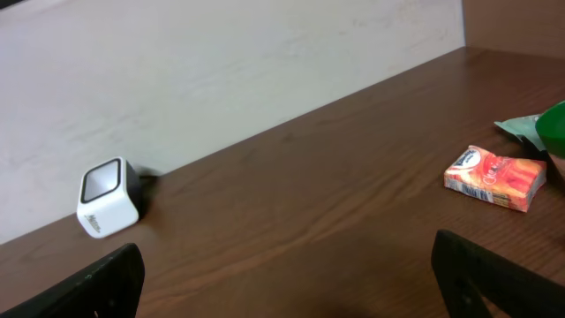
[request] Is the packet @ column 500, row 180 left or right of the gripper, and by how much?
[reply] 0.210 meters right
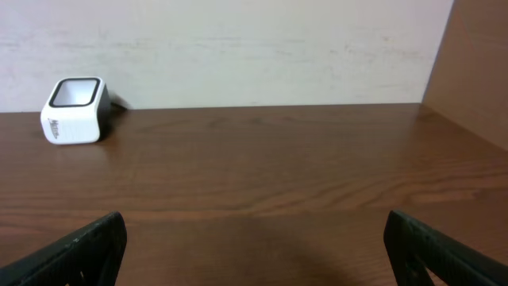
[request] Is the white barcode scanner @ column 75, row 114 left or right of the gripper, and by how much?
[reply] 0.289 meters left
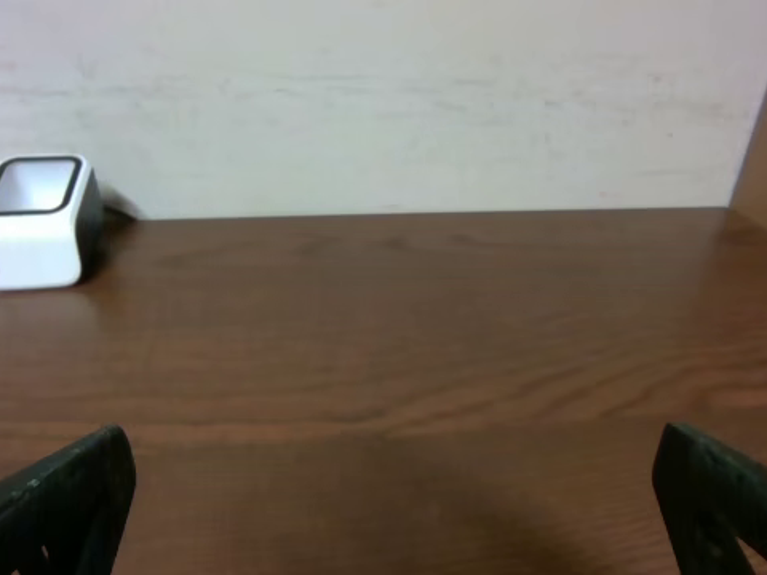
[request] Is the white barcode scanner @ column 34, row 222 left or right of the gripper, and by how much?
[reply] 0.288 meters left
